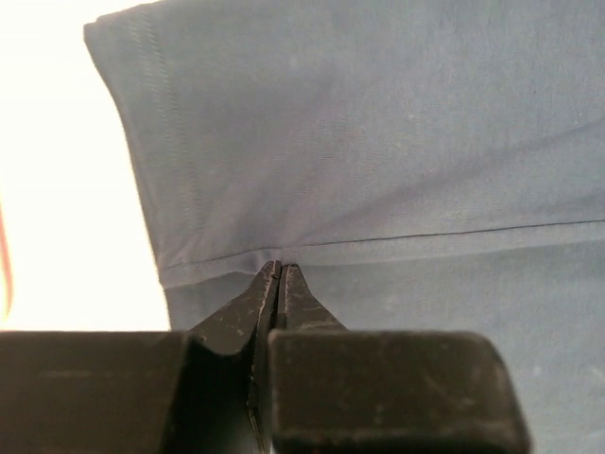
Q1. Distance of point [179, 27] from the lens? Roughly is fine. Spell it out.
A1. Thirteen centimetres.

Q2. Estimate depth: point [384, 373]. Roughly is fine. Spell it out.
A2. Three centimetres.

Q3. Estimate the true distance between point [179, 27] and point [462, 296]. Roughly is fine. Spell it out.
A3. Sixteen centimetres.

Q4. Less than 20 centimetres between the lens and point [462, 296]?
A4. Yes.

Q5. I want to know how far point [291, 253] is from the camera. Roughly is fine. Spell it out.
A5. Sixteen centimetres.

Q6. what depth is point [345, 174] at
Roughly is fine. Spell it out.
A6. Fifteen centimetres.

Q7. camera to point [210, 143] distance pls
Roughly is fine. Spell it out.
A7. Fifteen centimetres.

